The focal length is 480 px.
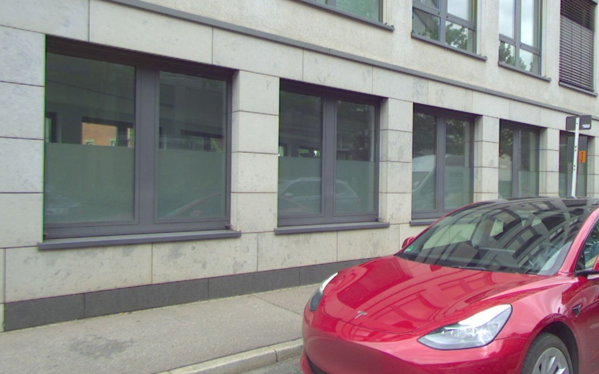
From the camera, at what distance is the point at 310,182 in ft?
23.4

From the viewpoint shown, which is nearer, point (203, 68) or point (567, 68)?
point (203, 68)

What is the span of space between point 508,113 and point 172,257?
7.46m

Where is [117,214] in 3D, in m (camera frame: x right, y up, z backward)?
(-2.01, -0.29, -5.57)

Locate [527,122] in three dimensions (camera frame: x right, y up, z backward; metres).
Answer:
(5.18, 1.41, -10.49)

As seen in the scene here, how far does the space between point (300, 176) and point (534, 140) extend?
7128 mm

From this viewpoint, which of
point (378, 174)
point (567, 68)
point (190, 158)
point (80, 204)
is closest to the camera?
point (80, 204)

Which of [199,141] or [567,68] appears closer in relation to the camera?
[199,141]

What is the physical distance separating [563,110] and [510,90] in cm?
238

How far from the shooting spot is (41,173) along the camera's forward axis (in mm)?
5082

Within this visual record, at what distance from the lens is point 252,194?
6.31 m

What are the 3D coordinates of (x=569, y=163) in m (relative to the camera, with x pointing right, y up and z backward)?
(6.95, 0.60, -11.80)

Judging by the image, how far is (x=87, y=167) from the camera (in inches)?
213

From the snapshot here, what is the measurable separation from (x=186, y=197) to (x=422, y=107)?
181 inches

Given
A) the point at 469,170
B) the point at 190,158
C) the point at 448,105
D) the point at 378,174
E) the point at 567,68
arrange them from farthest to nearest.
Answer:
the point at 567,68 > the point at 469,170 > the point at 448,105 > the point at 378,174 > the point at 190,158

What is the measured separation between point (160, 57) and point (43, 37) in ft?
3.80

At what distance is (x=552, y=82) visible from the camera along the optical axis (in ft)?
35.7

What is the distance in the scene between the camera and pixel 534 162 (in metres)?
11.2

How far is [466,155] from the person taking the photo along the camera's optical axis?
9594 millimetres

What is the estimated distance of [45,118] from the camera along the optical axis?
5131 millimetres

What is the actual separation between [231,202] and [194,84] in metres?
2.77

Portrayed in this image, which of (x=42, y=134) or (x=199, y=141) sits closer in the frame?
(x=42, y=134)

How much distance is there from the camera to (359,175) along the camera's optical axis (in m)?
7.67
